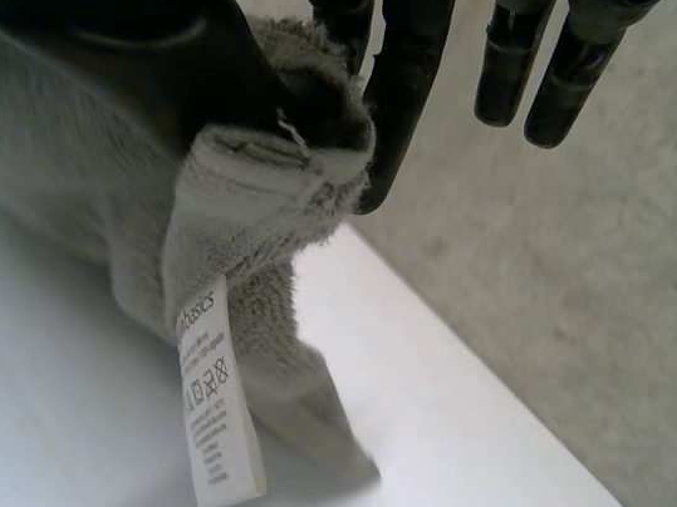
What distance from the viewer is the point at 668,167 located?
0.570m

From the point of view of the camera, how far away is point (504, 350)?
27.14 inches

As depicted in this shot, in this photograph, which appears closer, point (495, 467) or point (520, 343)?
point (495, 467)

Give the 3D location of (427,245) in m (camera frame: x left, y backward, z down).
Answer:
(-0.132, -0.727, -0.012)

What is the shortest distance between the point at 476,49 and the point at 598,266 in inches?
13.00

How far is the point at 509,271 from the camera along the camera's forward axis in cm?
67.4

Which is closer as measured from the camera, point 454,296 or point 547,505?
point 547,505

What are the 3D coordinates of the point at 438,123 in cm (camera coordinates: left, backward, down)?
(-14.3, -70.0, -18.5)

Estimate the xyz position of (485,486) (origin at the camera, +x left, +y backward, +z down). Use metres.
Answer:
(-0.147, -0.488, 0.233)

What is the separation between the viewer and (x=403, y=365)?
0.580 meters

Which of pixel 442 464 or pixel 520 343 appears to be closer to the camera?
pixel 442 464

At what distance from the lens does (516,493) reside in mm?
510

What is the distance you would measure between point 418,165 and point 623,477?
501 mm

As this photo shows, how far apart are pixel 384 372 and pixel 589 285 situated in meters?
0.297

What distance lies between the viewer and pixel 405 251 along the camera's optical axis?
747mm

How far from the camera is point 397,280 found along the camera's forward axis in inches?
29.01

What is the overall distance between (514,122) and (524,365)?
0.332 m

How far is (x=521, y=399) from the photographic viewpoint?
68.1 centimetres

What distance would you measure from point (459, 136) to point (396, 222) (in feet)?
0.511

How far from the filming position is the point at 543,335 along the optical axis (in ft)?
2.169

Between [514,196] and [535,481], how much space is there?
0.353 metres
